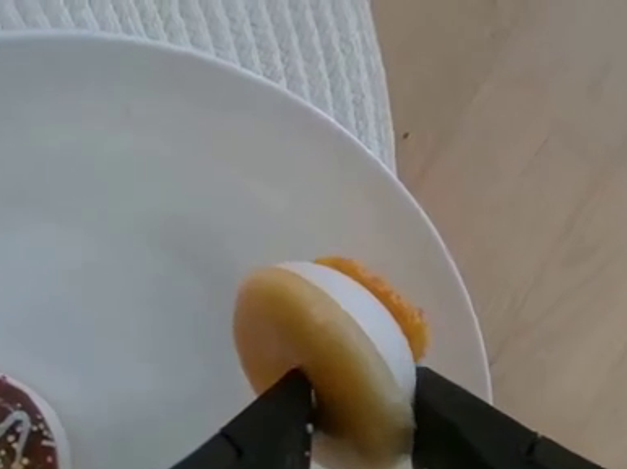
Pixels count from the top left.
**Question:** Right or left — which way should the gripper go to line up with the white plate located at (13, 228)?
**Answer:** left

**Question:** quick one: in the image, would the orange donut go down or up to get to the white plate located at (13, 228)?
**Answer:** up

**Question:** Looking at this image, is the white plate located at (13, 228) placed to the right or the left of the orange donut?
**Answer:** left

